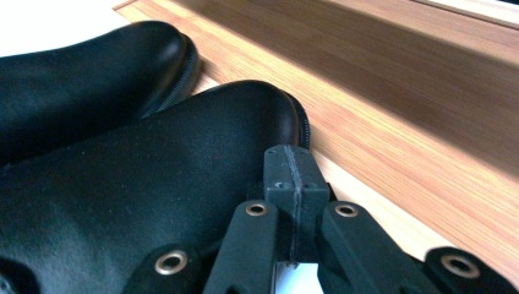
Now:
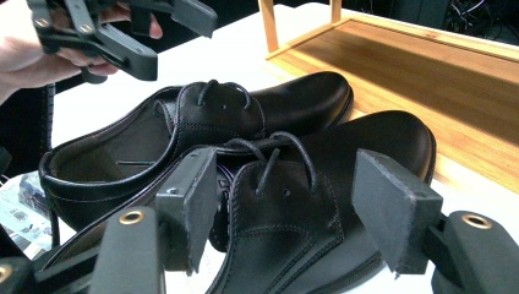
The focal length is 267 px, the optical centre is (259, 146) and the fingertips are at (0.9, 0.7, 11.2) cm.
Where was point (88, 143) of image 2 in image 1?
out of view
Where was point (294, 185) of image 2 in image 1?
out of view
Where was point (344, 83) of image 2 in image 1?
[178, 39]
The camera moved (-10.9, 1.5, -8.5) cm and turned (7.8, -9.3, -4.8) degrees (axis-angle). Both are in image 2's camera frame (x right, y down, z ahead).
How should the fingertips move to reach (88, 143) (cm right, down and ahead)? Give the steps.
In image 1: out of view, so can't triangulate
Depth: about 19.5 cm
Right of the camera = (x - centre x) * depth / focal length = (88 - 259) * 19.5 / 267 = -12.5 cm
Down from the camera = (y - centre y) * depth / focal length = (143 - 146) * 19.5 / 267 = -0.2 cm
From the fingertips = (right, down, depth) - fingertips = (-12.5, -0.2, 19.5) - (0.9, 0.7, 11.2) = (-13.4, -0.9, 8.3) cm
Between the fingers? no
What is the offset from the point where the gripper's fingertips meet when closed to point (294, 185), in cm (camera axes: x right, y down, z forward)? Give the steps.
In image 1: out of view, so can't triangulate
Depth: about 14.4 cm
Right of the camera = (x - centre x) * depth / focal length = (294 - 259) * 14.4 / 267 = 1.9 cm
Down from the camera = (y - centre y) * depth / focal length = (185 - 146) * 14.4 / 267 = 2.1 cm
From the fingertips = (right, down, depth) - fingertips = (1.9, 2.1, 14.4) - (0.9, 0.7, 11.2) = (1.0, 1.4, 3.2) cm
Between the fingers? no
